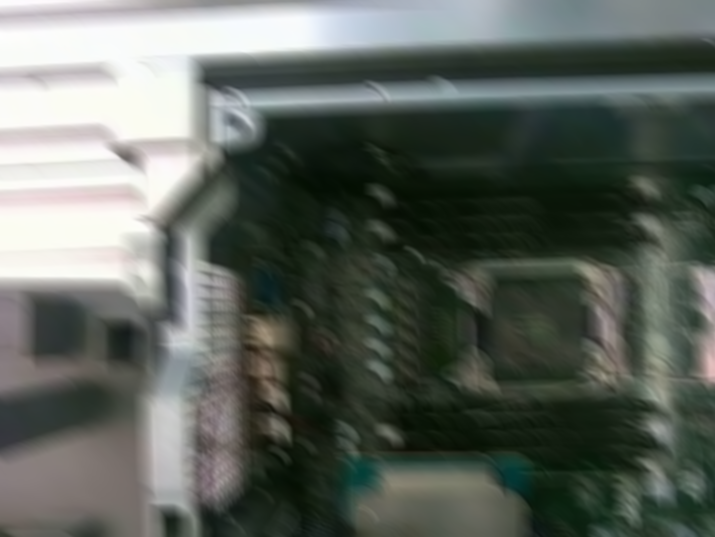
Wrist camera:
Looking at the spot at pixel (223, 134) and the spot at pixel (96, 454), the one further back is the spot at pixel (96, 454).
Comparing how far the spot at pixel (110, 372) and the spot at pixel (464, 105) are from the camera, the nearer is the spot at pixel (464, 105).
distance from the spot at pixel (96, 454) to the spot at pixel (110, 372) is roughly 2.0 in
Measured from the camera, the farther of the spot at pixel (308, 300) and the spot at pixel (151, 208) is the spot at pixel (308, 300).
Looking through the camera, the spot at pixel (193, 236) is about 9.5 in away.
